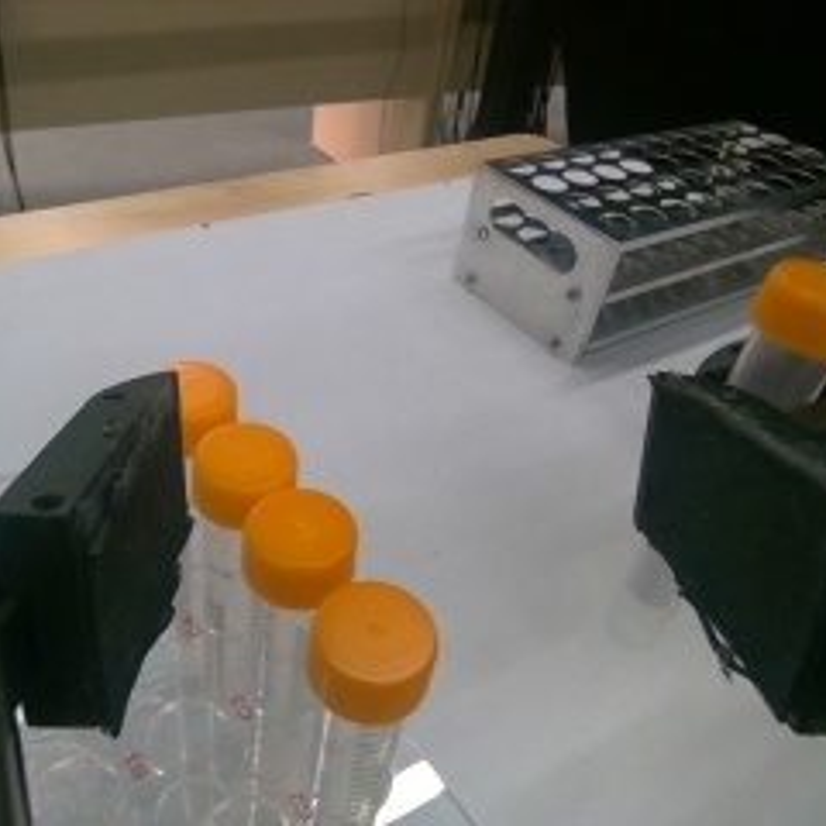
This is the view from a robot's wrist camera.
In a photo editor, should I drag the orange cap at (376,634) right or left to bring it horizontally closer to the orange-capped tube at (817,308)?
right
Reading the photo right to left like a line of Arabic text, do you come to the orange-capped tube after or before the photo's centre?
before
